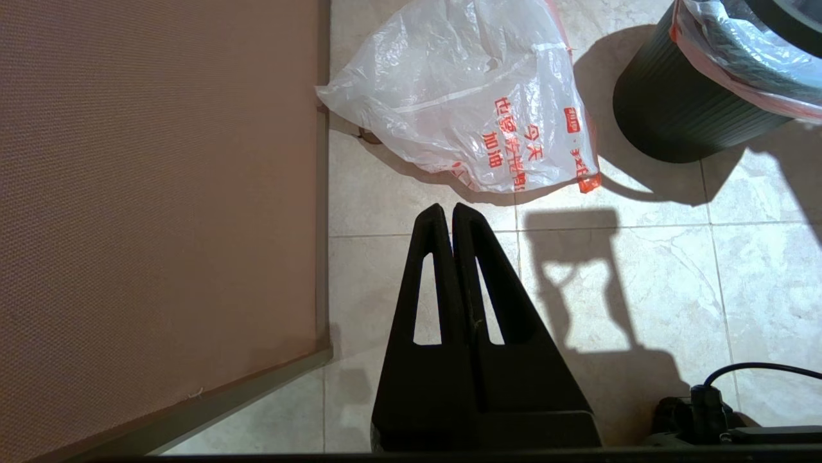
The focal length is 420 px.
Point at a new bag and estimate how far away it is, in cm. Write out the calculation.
Pixel: (469, 103)
Edge pixels: (318, 96), (579, 96)
Apparent size = 579 − 318 = 261 px
Actual size ≈ 38.0 cm
Distance = focal length × actual size ÷ apparent size = 420 × 38.0 ÷ 261 = 61.1 cm
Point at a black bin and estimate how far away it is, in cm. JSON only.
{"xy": [674, 116], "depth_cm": 57.0}
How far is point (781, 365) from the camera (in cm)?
60.6
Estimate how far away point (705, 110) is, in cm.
51.8
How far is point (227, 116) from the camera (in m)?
0.394
